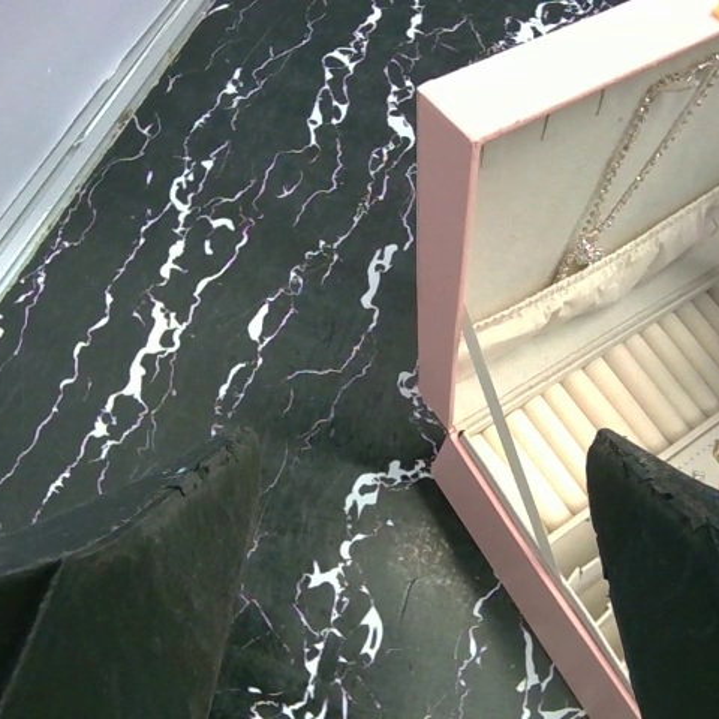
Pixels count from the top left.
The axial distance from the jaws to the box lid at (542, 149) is 0.116 m.
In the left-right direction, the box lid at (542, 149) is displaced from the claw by 0.040 m to the right.
